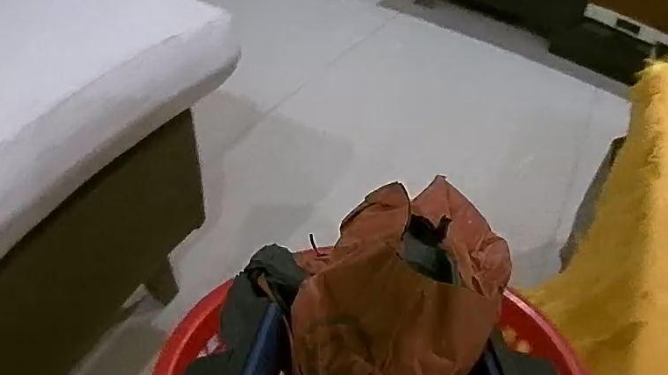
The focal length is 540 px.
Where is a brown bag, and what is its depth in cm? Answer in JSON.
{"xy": [388, 341], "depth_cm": 9.6}
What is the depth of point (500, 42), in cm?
145.2
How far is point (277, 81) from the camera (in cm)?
117.8
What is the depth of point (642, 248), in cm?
35.2
